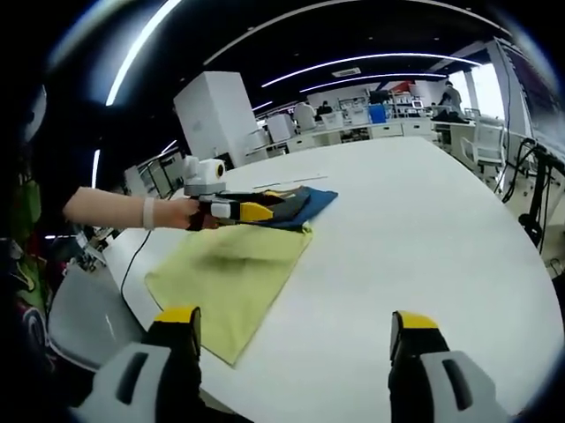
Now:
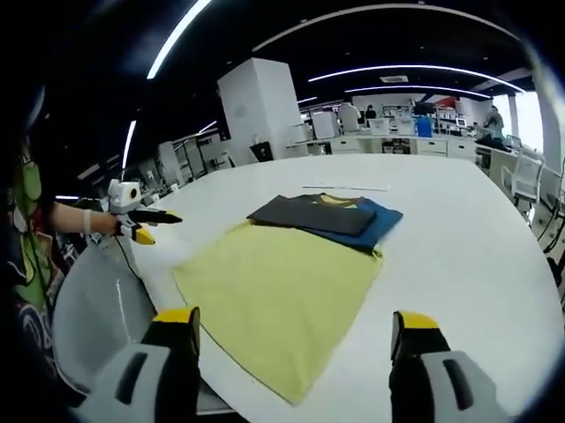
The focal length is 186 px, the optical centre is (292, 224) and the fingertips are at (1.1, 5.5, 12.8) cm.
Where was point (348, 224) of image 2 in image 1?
[284, 211]
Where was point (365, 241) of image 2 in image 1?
[296, 222]
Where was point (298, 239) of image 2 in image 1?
[241, 231]
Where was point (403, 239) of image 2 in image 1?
[335, 215]
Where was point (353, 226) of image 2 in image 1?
[288, 212]
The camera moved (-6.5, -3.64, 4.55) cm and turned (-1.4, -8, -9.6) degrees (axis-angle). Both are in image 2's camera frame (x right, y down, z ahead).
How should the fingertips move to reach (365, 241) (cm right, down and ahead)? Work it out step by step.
Same point in image 1: (296, 222)
Lens distortion: too large to triangulate
Estimated depth ≈ 29.4 cm
Right of the camera ≈ 12.1 cm
Down from the camera ≈ 3.0 cm
Offset = (right, down, depth) - fingertips = (12.1, 3.0, 29.4) - (1.1, 5.5, 12.8) = (11.0, -2.5, 16.6) cm
Would closing now pinch that exact spot? no
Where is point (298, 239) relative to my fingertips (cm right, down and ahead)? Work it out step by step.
Same point in image 1: (241, 231)
Lens distortion: small
Without the rotation = (241, 231) rotated by (1.4, 8, 9.6) degrees = (268, 220)
Shift in x = 268 - 298 = -30 px
Pixels from centre = 268 - 292 = -24 px
Depth = (focal length · move right - pixels from centre · move ahead) / shift = (186 · (-6.5) - (-24) · 4.55) / (-30) = (-1209 - (-109.2)) / (-30) = -1099.8 / (-30) = 36.7 cm
Right of the camera = (x - centre x) · depth / focal length = (298 - 292) · 36.7 / 186 = 1.2 cm
Down from the camera = (y - centre y) · depth / focal length = (239 - 224) · 36.7 / 186 = 3.0 cm
Offset = (right, down, depth) - fingertips = (1.2, 3.0, 36.7) - (1.1, 5.5, 12.8) = (0.1, -2.5, 23.9) cm
Would closing now pinch that exact spot? no
